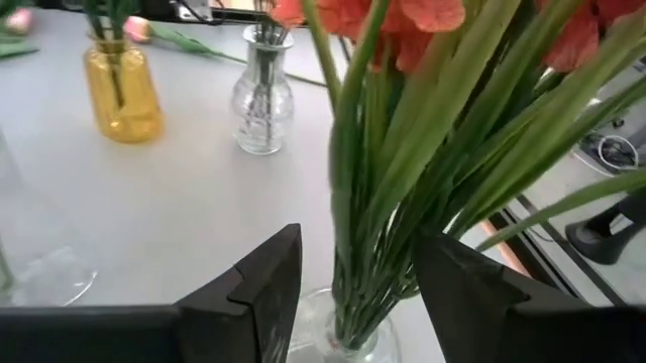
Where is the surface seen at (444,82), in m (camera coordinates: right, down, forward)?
(0.029, -0.025, 0.081)

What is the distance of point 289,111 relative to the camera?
1.210 feet

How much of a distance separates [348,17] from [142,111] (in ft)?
1.11

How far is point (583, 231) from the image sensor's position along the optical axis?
1.76m

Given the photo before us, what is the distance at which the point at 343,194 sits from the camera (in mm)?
106

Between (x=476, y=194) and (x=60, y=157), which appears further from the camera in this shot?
(x=60, y=157)

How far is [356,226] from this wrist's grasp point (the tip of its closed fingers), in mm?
7

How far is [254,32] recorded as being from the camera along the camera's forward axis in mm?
313

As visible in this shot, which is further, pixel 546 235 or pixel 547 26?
pixel 546 235

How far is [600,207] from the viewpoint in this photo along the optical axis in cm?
189.9

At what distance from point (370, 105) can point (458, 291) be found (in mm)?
53

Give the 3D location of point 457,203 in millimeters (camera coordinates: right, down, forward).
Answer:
(45, 7, 111)

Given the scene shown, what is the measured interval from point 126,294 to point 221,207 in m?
0.11

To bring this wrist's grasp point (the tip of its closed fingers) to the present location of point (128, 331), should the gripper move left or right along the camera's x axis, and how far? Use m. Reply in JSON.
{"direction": "left", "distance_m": 0.032}

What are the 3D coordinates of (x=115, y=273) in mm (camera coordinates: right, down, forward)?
(-173, 74, 265)

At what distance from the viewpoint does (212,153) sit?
37.7 centimetres

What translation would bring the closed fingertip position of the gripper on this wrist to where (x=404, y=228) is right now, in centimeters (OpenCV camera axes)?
(1.6, -0.3, 0.4)

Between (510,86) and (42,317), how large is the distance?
0.10m

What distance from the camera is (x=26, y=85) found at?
38.5 centimetres

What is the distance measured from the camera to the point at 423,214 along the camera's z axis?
11.1cm

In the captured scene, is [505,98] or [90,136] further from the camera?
[90,136]

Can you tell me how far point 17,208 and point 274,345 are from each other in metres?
0.34

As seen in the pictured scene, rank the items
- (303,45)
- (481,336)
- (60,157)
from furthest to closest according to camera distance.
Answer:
(303,45)
(60,157)
(481,336)

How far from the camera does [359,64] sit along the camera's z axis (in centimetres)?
8.1

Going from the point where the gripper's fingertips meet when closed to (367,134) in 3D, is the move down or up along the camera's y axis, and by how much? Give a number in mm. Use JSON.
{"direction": "up", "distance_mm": 33}

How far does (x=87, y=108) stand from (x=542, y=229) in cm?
206.1

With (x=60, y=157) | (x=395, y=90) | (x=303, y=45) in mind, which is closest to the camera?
(x=395, y=90)
